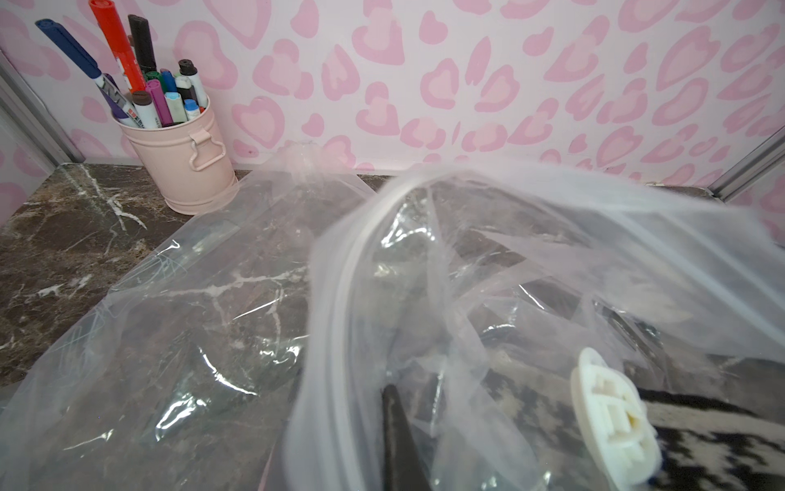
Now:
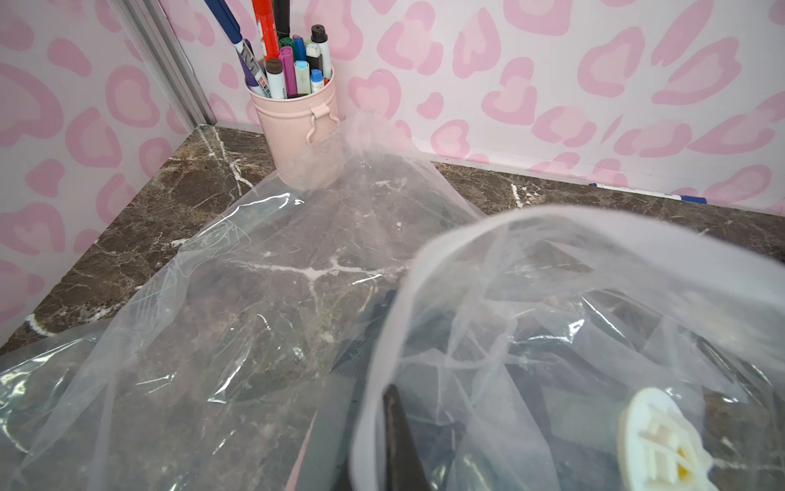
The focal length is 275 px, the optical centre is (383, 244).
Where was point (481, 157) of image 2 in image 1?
[367, 165]
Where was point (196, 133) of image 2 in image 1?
[58, 173]
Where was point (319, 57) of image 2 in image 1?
[191, 88]
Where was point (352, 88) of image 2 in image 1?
[236, 114]
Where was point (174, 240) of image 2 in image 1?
[42, 289]
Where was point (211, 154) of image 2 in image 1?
[81, 192]
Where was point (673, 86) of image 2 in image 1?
[485, 99]
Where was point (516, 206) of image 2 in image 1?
hidden
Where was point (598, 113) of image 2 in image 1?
[444, 121]
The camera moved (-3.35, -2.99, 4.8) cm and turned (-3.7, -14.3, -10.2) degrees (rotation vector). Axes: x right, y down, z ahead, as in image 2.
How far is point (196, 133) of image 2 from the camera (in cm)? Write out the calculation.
In image 1: (58, 173)
Lens distortion: small
Without the rotation = (58, 173) rotated by (3.7, 14.3, 10.2) degrees = (197, 129)
Disparity in y = 129 - 133 = -4 px, too small to triangulate
Depth by eye: about 42.0 cm
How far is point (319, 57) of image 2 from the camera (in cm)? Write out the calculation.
In image 1: (191, 88)
Lens distortion: small, but non-square pixels can throw off triangulation
Depth by eye: about 26.8 cm
